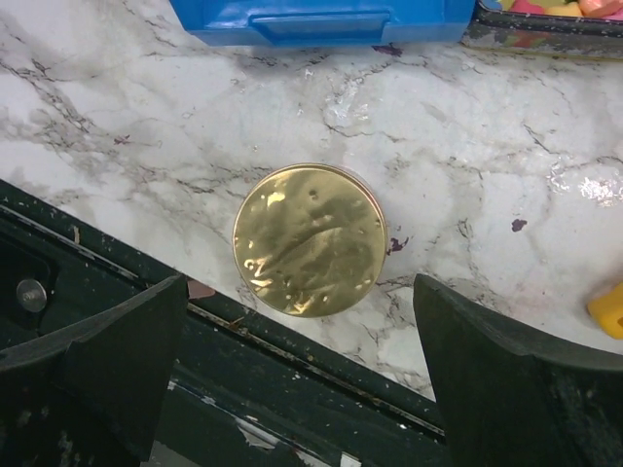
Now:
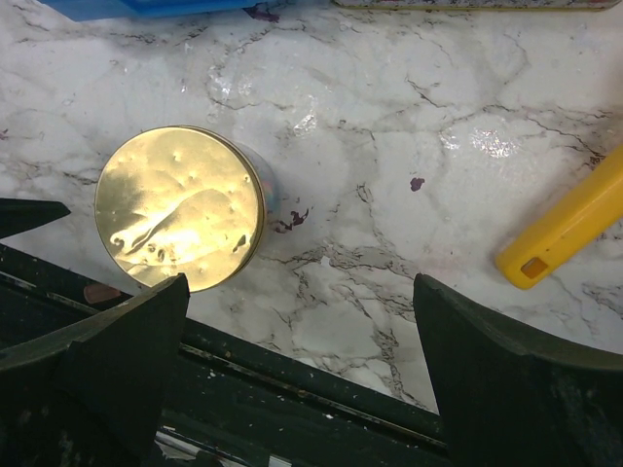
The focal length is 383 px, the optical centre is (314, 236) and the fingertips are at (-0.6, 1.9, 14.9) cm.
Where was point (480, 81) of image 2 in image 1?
[598, 132]
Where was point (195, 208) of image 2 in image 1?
[325, 244]
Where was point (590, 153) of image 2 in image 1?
out of view
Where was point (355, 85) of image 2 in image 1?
[470, 124]
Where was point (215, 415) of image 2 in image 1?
[295, 412]
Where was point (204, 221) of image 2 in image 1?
[332, 256]
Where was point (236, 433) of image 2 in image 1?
[312, 430]
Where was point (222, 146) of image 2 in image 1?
[357, 189]
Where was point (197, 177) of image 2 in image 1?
[330, 216]
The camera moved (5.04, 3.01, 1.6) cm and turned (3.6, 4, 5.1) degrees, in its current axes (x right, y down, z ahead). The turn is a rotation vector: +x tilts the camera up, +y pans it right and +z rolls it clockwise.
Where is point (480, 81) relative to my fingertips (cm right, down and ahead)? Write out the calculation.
Match in image 1: (598, 132)
Lens distortion: small
With the camera's turn undone = (598, 132) rotated by (-3.6, -4, -5.1) degrees = (546, 140)
Disparity in x = 546 - 480 = 66 px
Pixels from centre = 546 - 314 = 232 px
Depth = (focal length · move right - pixels from centre · move ahead) / disparity = (383 · 5.04 - 232 · 1.6) / 66 = (1930.32 - 371.2) / 66 = 1559.12 / 66 = 23.6 cm
Right of the camera = (x - centre x) · depth / focal length = (480 - 314) · 23.6 / 383 = 10.2 cm
Down from the camera = (y - centre y) · depth / focal length = (81 - 236) · 23.6 / 383 = -9.6 cm
From the fingertips = (right, down, depth) - fingertips = (10.2, -9.6, 23.6) - (-0.6, 1.9, 14.9) = (10.8, -11.5, 8.7) cm
Would closing now pinch that exact spot? no
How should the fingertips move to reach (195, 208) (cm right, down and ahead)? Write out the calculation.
Match in image 1: (325, 244)
Lens distortion: small
With the camera's turn undone = (325, 244) rotated by (-3.6, -4, -5.1) degrees = (300, 268)
Disparity in x = 300 - 195 = 105 px
Pixels from centre = 300 - 314 = -14 px
Depth = (focal length · move right - pixels from centre · move ahead) / disparity = (383 · 5.04 - (-14) · 1.6) / 105 = (1930.32 - (-22.4)) / 105 = 1952.72 / 105 = 18.6 cm
Right of the camera = (x - centre x) · depth / focal length = (195 - 314) · 18.6 / 383 = -5.8 cm
Down from the camera = (y - centre y) · depth / focal length = (208 - 236) · 18.6 / 383 = -1.4 cm
From the fingertips = (right, down, depth) - fingertips = (-5.8, -1.4, 18.6) - (-0.6, 1.9, 14.9) = (-5.2, -3.3, 3.7) cm
Would closing now pinch that exact spot? no
